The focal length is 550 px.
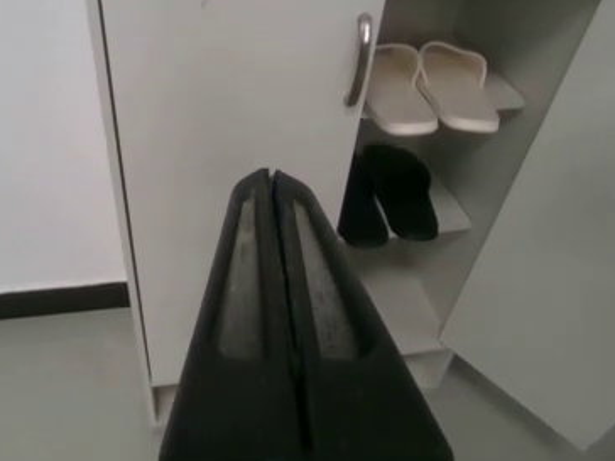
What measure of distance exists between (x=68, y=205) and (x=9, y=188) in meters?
0.096

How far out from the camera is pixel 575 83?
628 millimetres

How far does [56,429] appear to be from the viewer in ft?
2.913

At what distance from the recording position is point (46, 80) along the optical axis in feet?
2.326

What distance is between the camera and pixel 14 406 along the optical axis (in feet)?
2.947

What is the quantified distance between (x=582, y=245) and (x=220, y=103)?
479 mm

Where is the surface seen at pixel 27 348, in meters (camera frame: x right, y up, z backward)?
(-0.516, -0.220, -0.966)

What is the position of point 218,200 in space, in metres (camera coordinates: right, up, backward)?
(-0.094, 0.032, -0.570)

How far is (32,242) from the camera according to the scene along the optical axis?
90.0 cm

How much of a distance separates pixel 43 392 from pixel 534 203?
2.714 feet

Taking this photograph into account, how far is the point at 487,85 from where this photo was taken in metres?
0.738

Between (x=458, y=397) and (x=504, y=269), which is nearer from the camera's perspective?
(x=504, y=269)

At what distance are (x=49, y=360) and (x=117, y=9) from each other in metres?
0.766

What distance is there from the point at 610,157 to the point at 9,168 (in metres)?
0.788

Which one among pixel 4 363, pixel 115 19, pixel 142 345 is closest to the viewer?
pixel 115 19

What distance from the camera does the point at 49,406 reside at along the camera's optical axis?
91.0 cm

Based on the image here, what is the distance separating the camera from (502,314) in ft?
2.772

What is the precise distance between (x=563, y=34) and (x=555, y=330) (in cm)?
38.2

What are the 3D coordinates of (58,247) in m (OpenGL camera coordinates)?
(-0.437, -0.030, -0.923)

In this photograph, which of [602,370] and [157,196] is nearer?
[157,196]

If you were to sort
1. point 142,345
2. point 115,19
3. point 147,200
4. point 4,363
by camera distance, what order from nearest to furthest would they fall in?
point 115,19
point 147,200
point 142,345
point 4,363

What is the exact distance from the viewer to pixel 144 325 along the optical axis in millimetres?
675

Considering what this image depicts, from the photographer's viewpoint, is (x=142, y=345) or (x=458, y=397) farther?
(x=458, y=397)
